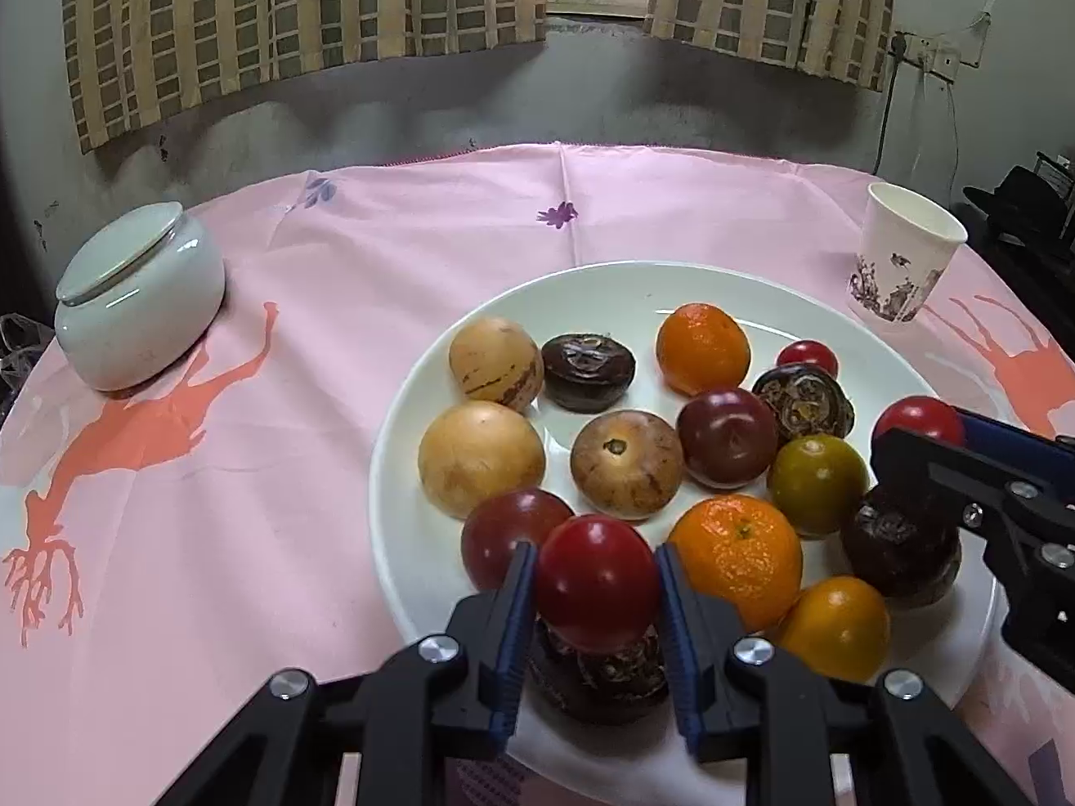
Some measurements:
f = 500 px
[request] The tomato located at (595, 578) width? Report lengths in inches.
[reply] 1.1 in
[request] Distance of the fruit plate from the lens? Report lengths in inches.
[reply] 4.5 in
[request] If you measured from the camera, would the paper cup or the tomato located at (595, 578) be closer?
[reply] the tomato
